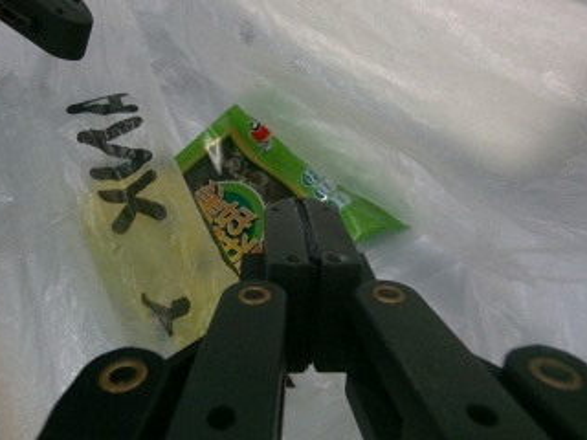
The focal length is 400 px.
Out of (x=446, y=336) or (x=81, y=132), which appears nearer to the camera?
(x=446, y=336)

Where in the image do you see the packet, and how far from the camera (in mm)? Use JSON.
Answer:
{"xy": [254, 184], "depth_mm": 208}

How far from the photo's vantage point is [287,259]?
0.08 metres

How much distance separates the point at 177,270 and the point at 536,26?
236 millimetres

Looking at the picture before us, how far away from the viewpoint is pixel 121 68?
294mm

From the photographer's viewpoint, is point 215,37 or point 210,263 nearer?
point 210,263

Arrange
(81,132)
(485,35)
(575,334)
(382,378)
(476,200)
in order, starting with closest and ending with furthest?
(382,378) < (575,334) < (476,200) < (485,35) < (81,132)

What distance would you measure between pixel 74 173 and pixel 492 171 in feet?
0.83

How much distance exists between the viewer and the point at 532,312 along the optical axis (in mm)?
172

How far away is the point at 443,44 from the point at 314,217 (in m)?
0.18

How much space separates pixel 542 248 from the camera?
180 mm

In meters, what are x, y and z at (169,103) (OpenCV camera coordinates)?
(-0.085, -0.080, 0.270)

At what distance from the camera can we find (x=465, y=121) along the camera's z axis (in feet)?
0.69

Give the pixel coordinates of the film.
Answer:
[474, 138]

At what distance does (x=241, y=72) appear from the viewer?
265 millimetres

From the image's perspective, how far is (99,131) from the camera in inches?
10.66

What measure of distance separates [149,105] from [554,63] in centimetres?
24.3

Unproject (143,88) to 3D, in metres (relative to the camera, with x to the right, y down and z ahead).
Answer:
(-0.108, -0.094, 0.280)

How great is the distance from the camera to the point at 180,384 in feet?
0.20
